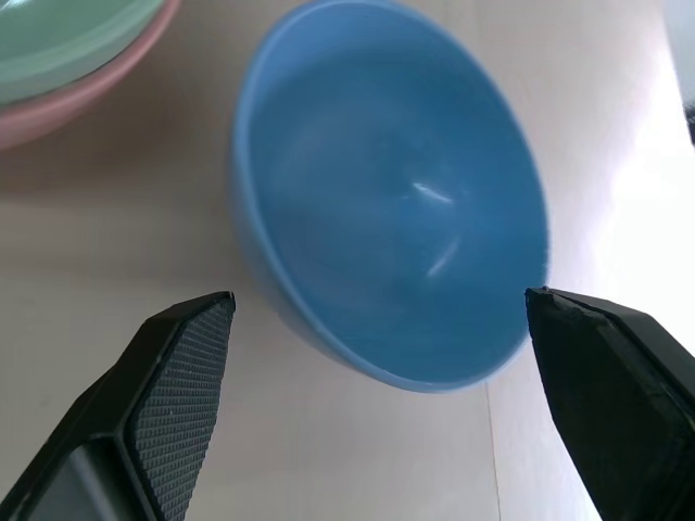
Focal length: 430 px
Find the real distance, not the image one, between the blue bowl seen at (391, 195) and point (17, 323).
about 15.1 cm

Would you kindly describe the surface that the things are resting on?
A smooth, shiny, light beige surface

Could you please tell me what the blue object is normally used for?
It is a bowl, normally used for holding or serving food.

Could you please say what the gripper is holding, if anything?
The gripper does not appear to be holding anything, as its jaws are open.

